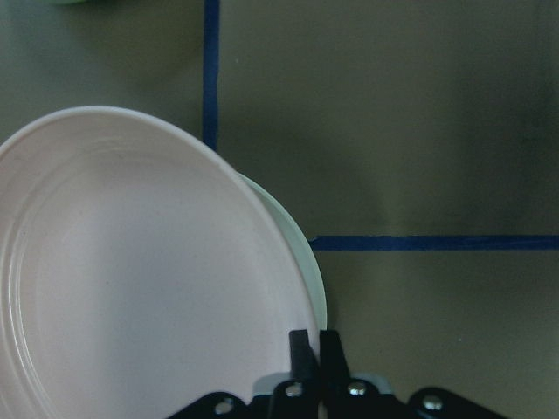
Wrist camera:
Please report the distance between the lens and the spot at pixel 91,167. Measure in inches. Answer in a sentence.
In camera coordinates, the spot at pixel 91,167 has a depth of 8 in.
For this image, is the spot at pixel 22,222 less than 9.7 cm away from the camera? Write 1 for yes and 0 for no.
0
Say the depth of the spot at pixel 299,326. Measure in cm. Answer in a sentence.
The spot at pixel 299,326 appears at a camera distance of 17 cm.
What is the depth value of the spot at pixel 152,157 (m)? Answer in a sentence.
Measured from the camera, the spot at pixel 152,157 is 0.20 m away.
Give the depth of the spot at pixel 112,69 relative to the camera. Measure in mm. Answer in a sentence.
Seen from the camera, the spot at pixel 112,69 lies at a depth of 266 mm.
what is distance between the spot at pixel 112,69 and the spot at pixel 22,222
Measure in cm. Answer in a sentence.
The Euclidean distance from the spot at pixel 112,69 to the spot at pixel 22,222 measures 11 cm.
